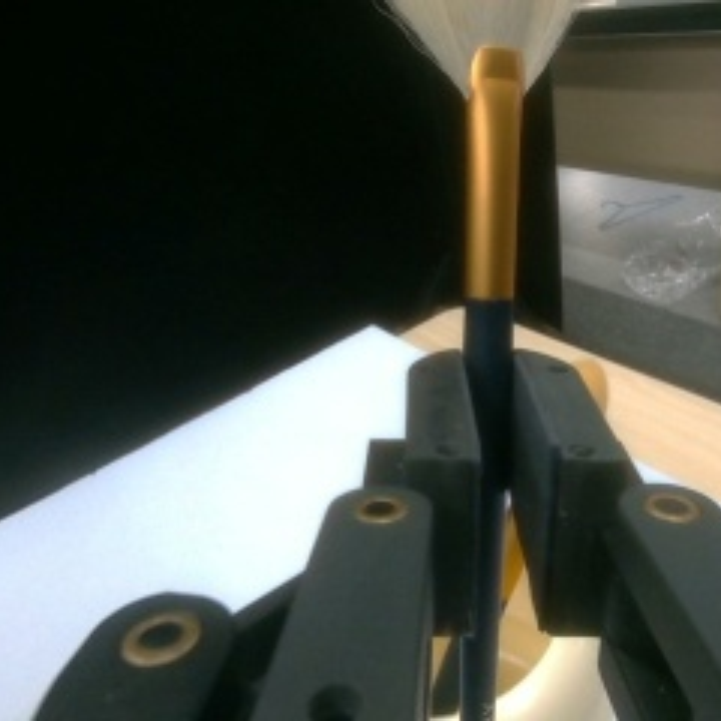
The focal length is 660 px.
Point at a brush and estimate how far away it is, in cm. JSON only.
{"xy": [500, 52], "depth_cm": 8.5}
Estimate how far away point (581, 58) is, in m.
1.63
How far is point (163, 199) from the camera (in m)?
0.61
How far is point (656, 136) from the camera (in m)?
1.59
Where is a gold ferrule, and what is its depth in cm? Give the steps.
Position in the image: (494, 106)
Opposite edges: (488, 299), (497, 50)
Apparent size = sqrt((497 - 488)^2 + (299 - 50)^2) = 249 px
Actual size ≈ 3.2 cm
Depth = focal length * actual size / apparent size = 660 * 3.2 / 249 = 8.5 cm
